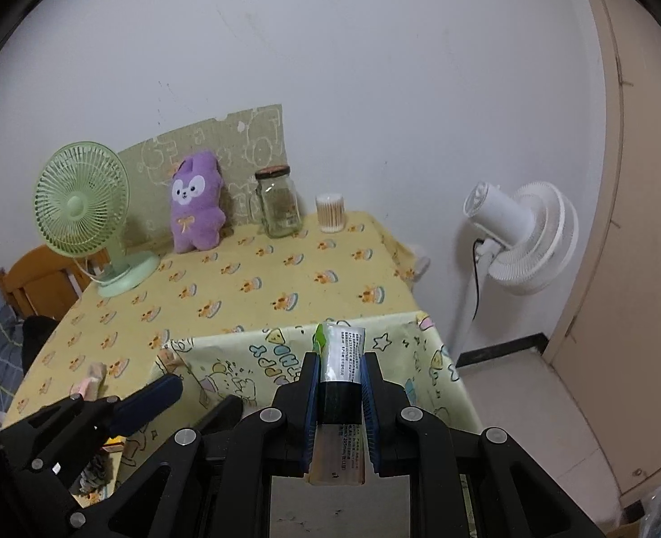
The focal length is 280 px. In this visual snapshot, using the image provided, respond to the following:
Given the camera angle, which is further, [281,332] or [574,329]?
[574,329]

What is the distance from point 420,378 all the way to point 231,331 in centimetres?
24.4

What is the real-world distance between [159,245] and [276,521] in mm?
676

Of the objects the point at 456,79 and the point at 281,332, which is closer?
the point at 281,332

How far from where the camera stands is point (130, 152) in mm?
525

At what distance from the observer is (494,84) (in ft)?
1.653

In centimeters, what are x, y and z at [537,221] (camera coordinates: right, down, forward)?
(45.1, -11.5, 48.0)

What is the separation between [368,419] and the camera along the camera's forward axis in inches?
3.15

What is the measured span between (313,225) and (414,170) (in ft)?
0.924

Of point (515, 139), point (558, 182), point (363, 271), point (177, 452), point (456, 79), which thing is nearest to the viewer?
point (177, 452)

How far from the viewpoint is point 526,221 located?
0.492 metres

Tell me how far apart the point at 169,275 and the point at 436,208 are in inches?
25.39

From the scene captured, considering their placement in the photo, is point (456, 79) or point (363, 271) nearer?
point (363, 271)

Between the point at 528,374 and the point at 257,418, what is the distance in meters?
1.307

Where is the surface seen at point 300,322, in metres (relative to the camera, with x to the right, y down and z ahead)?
(-0.037, 0.064, 0.330)

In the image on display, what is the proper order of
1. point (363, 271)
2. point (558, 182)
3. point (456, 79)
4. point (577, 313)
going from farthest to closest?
point (577, 313)
point (558, 182)
point (456, 79)
point (363, 271)

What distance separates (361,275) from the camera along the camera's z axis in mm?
409

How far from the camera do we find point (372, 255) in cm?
45.7

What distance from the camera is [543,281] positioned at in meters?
0.450

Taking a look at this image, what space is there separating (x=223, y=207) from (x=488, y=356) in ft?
3.806

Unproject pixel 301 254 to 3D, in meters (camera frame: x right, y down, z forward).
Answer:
(-0.050, -0.025, 0.484)

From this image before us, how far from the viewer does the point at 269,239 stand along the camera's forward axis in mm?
564

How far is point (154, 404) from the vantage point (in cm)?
11.6
